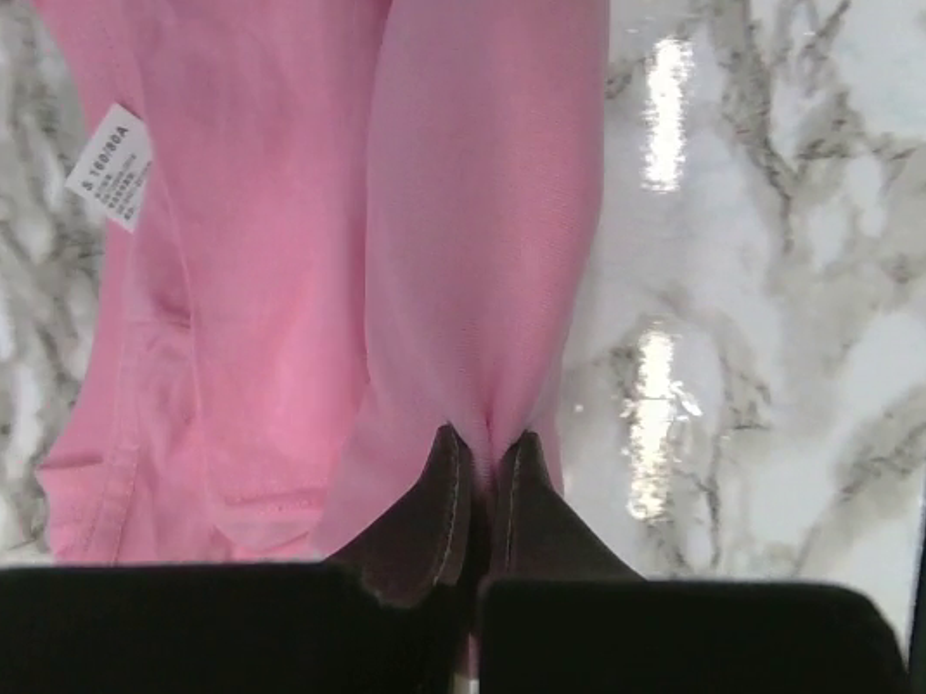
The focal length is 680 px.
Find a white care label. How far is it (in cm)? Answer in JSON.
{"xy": [116, 167], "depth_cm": 20.9}
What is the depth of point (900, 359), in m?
0.236
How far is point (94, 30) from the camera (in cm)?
20.2
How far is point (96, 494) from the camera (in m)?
0.213
